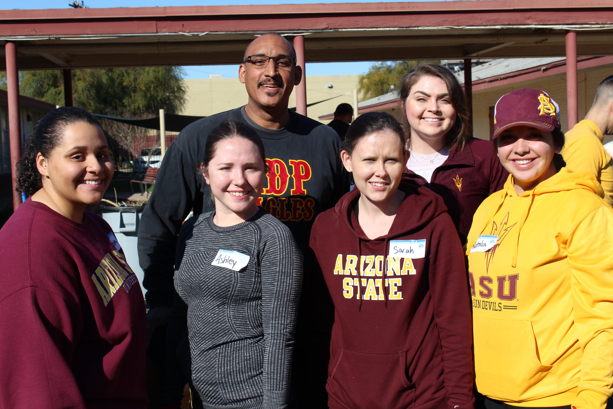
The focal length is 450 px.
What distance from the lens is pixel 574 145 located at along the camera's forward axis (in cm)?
292

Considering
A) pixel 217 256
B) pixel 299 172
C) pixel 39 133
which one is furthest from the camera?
pixel 299 172

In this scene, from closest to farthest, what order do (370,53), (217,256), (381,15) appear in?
(217,256) < (381,15) < (370,53)

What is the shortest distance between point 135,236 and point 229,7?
330 cm

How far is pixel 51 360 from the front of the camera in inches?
56.4

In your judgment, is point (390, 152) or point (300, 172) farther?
point (300, 172)

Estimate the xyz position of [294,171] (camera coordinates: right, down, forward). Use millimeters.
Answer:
(-71, -193, 2676)

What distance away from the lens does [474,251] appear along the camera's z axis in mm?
2062

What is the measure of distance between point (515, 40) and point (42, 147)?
7.61 metres

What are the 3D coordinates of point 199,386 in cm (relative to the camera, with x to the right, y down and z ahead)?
(-47, 80, 200)

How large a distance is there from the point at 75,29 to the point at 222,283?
5.72 m

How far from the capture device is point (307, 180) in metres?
2.68

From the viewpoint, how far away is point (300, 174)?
2.68m

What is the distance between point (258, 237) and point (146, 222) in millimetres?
967

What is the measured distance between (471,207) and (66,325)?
197 centimetres

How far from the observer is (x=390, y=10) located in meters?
6.32

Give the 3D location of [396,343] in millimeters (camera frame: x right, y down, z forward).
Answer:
(388, 596, 1951)

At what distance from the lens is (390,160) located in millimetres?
2076

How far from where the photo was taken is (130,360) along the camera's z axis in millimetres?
1769

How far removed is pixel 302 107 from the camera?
650 centimetres

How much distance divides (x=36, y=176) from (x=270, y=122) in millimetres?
1353

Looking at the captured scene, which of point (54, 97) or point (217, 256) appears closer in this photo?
point (217, 256)

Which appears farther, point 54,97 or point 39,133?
point 54,97
